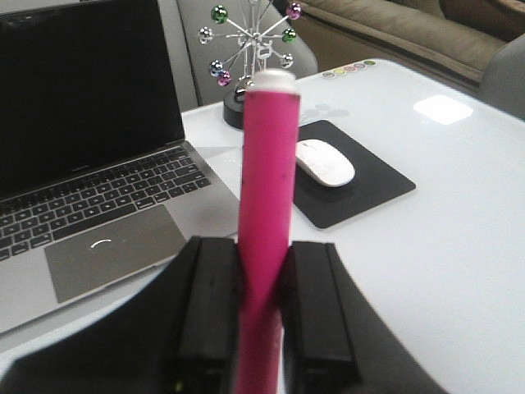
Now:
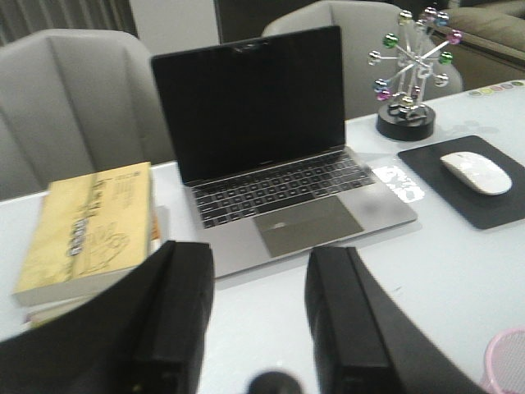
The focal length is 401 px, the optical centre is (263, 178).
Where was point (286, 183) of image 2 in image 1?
[102, 194]
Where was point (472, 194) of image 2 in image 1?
[315, 188]
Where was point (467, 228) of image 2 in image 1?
[308, 228]
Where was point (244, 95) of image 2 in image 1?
[27, 84]
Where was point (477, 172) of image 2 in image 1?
[320, 162]
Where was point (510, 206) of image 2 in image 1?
[354, 198]
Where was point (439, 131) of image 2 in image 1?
hidden
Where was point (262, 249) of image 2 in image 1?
[49, 292]
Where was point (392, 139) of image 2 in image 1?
[239, 130]
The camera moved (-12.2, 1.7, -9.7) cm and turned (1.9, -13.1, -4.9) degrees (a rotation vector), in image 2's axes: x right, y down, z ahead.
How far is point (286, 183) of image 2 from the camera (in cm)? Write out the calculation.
Same point in image 1: (102, 194)
Lens distortion: small
Corrected for the turn = (102, 194) rotated by (-1.9, 13.1, 4.9) degrees = (200, 197)
Parallax in x = 200 - 286 = -86 px
Pixels from centre = 200 - 263 = -63 px
Depth = (focal length * move right - pixels from centre * move ahead) / parallax = (401 * (-12.2) - (-63) * (-9.7)) / (-86) = (-4892.2 - 611.1) / (-86) = -5503.3 / (-86) = 64.0 cm
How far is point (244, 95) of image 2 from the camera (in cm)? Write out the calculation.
Same point in image 1: (27, 84)
Lens distortion: small
Corrected for the turn = (27, 84) rotated by (-1.9, 13.1, 4.9) degrees = (146, 92)
Parallax in x = 146 - 244 = -98 px
Pixels from centre = 146 - 263 = -117 px
Depth = (focal length * move right - pixels from centre * move ahead) / parallax = (401 * (-12.2) - (-117) * (-9.7)) / (-98) = (-4892.2 - 1134.9) / (-98) = -6027.1 / (-98) = 61.5 cm
